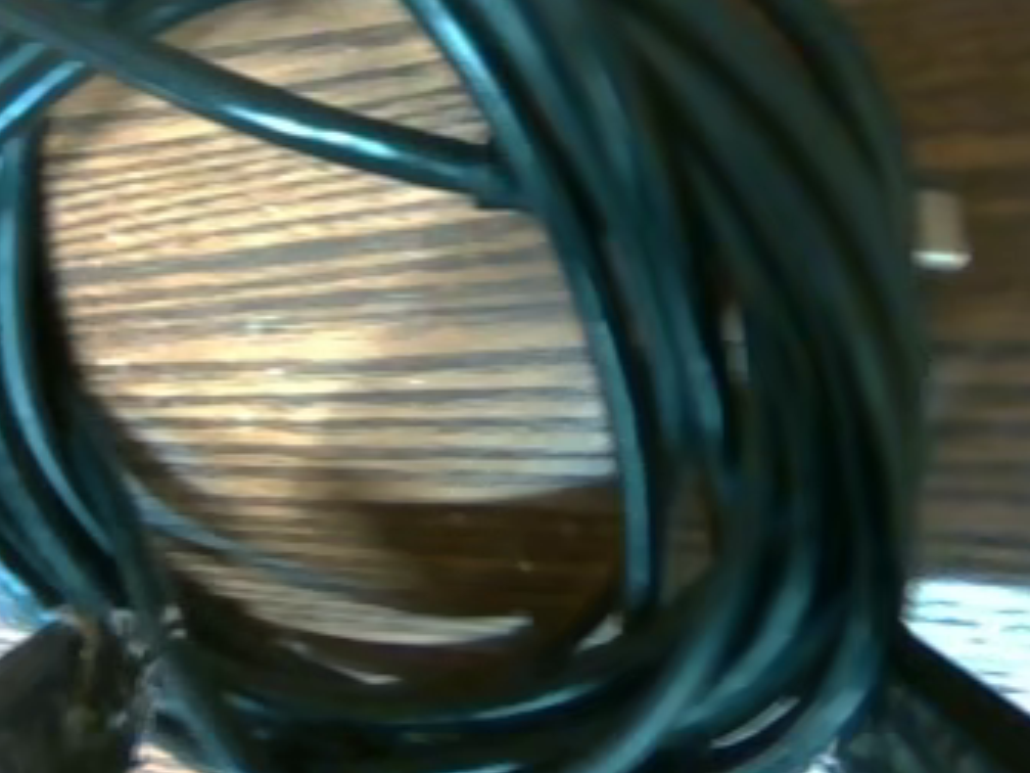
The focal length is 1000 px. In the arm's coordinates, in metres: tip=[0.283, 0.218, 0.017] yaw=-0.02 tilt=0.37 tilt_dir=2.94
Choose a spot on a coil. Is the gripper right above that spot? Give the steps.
Coil: pixel (709, 213)
Going straight down, the gripper lands at: (583, 514)
Gap right in the picture: about 0.015 m
Gap up in the picture: about 0.043 m
Picture right, in the arm's axes = (cos(yaw), sin(yaw)) = (cos(-0.02), sin(-0.02)) = (1.000, -0.020)
Picture up, in the arm's axes = (-sin(yaw), cos(yaw)) = (0.020, 1.000)
Move = gap right * picture right + gap up * picture up = 0.015 * (1.000, -0.020) + 0.043 * (0.020, 1.000) = (0.016, 0.043) m
New position = tip + move = (0.283, 0.218) + (0.016, 0.043) = (0.299, 0.261) m
Distance to move = sqrt(0.016^2 + 0.043^2) = 0.046 m
Lined up (within 0.02 m)? 0.046 >= 0.02, so no
